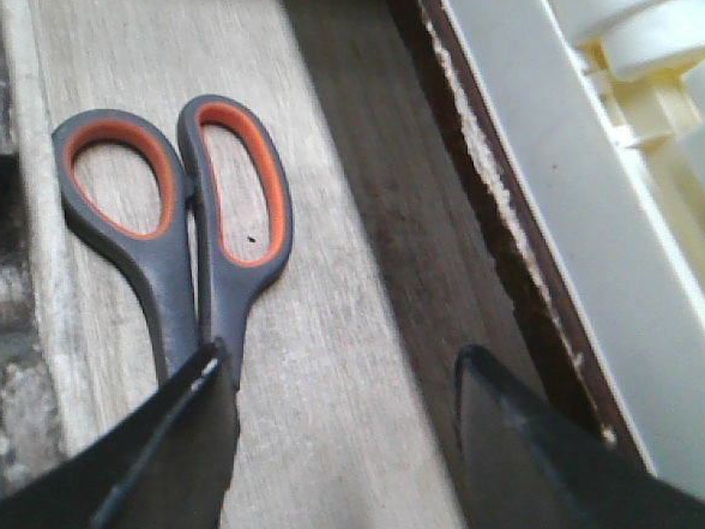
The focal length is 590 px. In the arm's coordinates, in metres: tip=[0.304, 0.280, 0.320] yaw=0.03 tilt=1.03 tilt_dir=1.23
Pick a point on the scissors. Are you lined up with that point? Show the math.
Scissors: pixel (154, 259)
Going straight down, the gripper lands at: (220, 462)
Offset right in the picture ~ -0.030 m
Offset up in the picture ~ 0.055 m
Picture right, in the arm's axes = (cos(yaw), sin(yaw)) = (cos(0.03), sin(0.03)) = (1.000, 0.030)
Picture up, in the arm's axes = (-sin(yaw), cos(yaw)) = (-0.030, 1.000)
Move = offset right * picture right + offset up * picture up = -0.030 * (1.000, 0.030) + 0.055 * (-0.030, 1.000) = (-0.032, 0.054) m
New position = tip + move = (0.304, 0.280) + (-0.032, 0.054) = (0.272, 0.334) m
Distance to move = sqrt((-0.032)**2 + 0.054**2) = 0.063 m
Lined up (within 0.02 m)? 0.063 >= 0.02, so no
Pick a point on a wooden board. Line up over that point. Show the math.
Wooden board: pixel (389, 283)
Going straight down, the gripper lands at: (220, 462)
Offset right in the picture ~ 0.060 m
Offset up in the picture ~ 0.069 m
Picture right, in the arm's axes = (cos(yaw), sin(yaw)) = (cos(0.03), sin(0.03)) = (1.000, 0.030)
Picture up, in the arm's axes = (-sin(yaw), cos(yaw)) = (-0.030, 1.000)
Move = offset right * picture right + offset up * picture up = 0.060 * (1.000, 0.030) + 0.069 * (-0.030, 1.000) = (0.058, 0.071) m
New position = tip + move = (0.304, 0.280) + (0.058, 0.071) = (0.362, 0.351) m
Distance to move = sqrt(0.058**2 + 0.071**2) = 0.092 m
Lined up already (within 0.02 m)? 0.092 >= 0.02, so no
